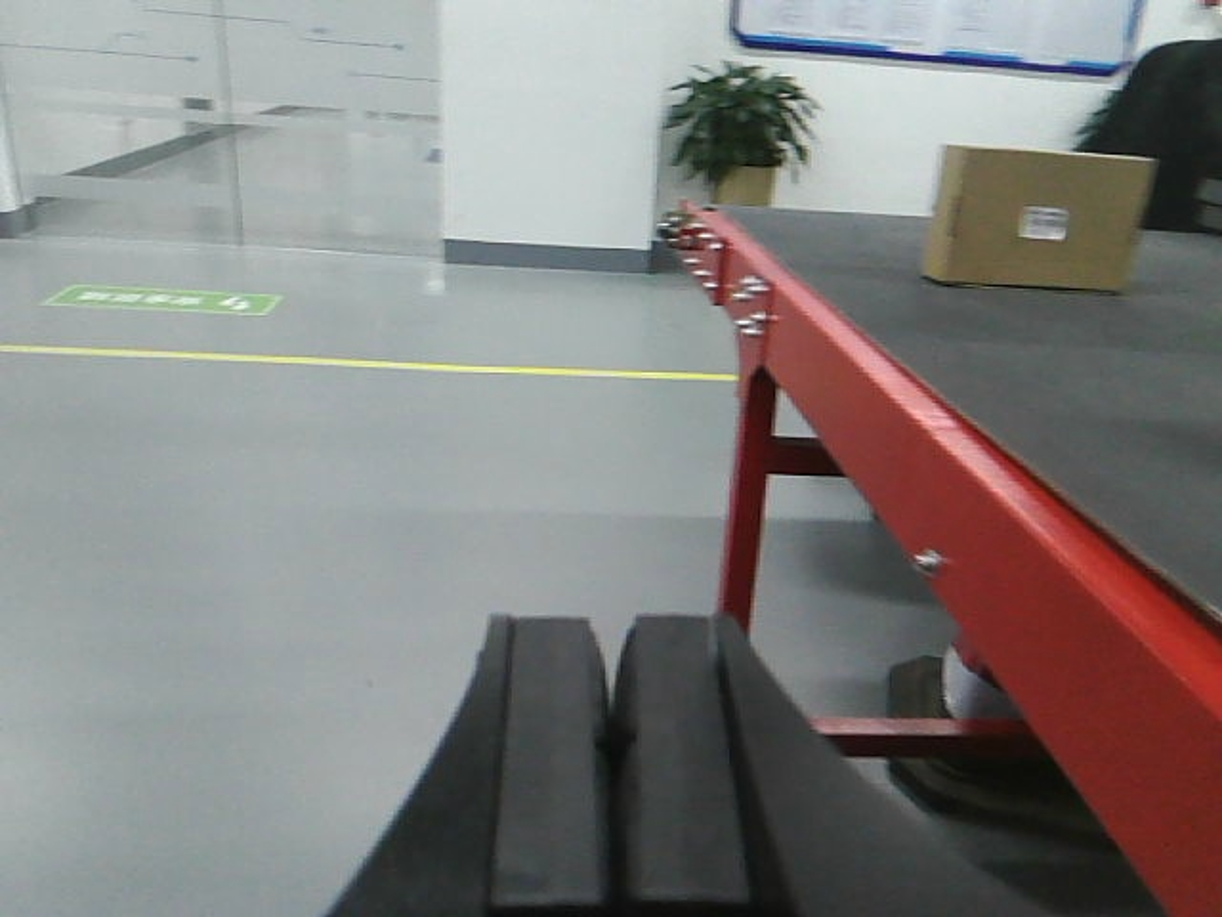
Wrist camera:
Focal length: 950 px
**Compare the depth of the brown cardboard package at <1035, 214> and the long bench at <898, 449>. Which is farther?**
The brown cardboard package is deeper.

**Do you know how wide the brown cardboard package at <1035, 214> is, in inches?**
Roughly 5.3 inches.

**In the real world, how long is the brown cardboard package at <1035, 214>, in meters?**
close to 0.215 meters

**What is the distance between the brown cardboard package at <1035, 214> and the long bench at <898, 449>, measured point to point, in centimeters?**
It comes to 43.5 centimeters.

